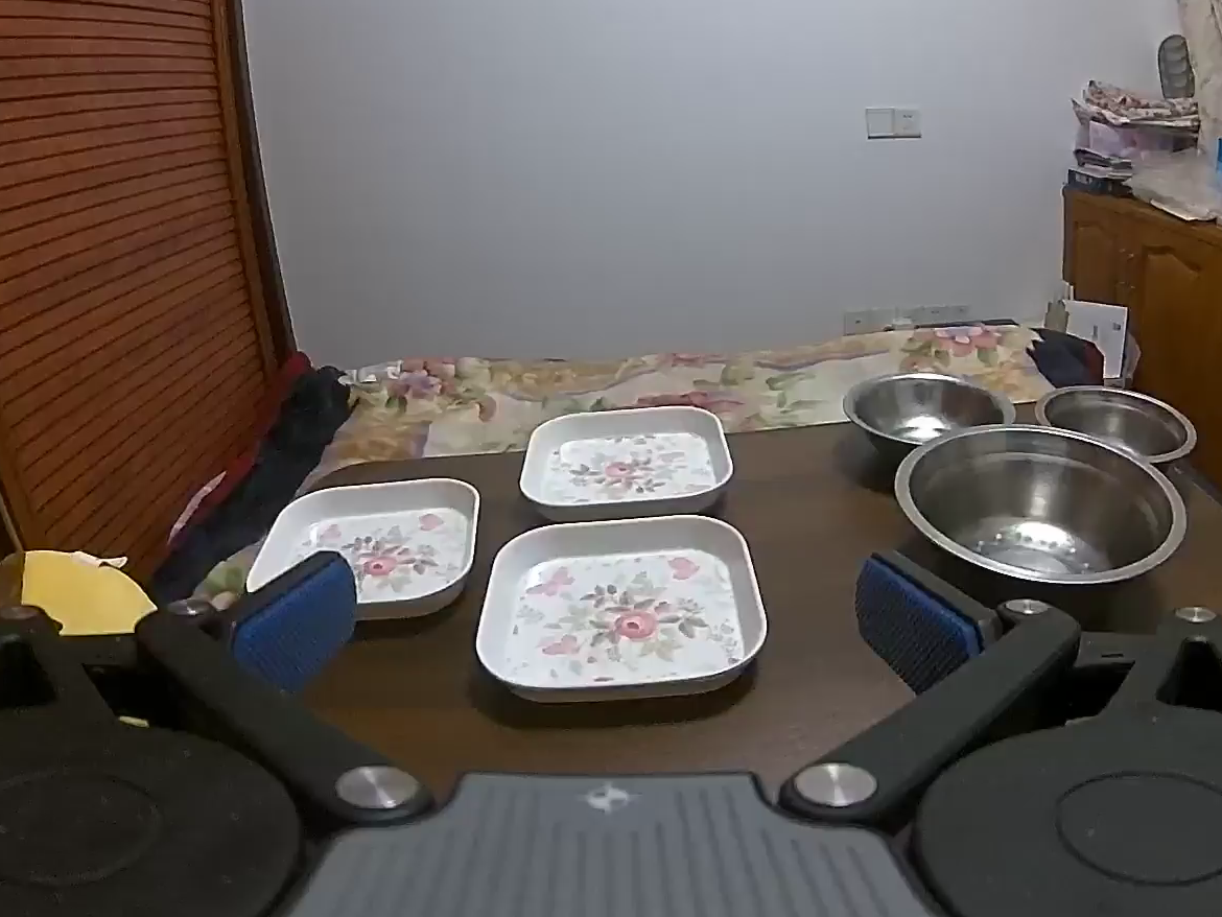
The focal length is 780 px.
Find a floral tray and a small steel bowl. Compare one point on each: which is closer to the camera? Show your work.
Floral tray: at (636, 605), depth ~ 44.0 cm
Small steel bowl: at (1147, 426), depth ~ 51.1 cm
Comparison: 44.0 < 51.1
Closer to the camera: floral tray
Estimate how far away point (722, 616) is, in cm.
42.3
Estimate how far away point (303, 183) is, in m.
2.258
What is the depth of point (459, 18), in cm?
207.8
